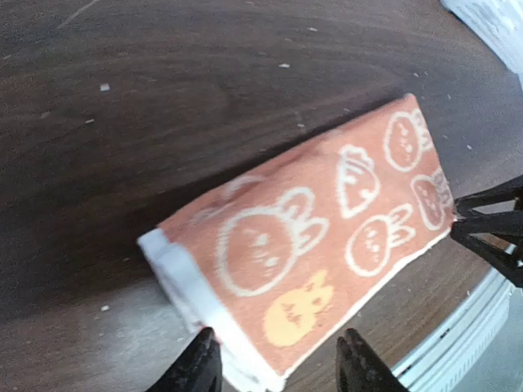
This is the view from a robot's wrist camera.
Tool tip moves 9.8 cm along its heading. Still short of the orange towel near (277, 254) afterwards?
no

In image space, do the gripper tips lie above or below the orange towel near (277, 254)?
below

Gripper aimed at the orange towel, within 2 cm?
yes

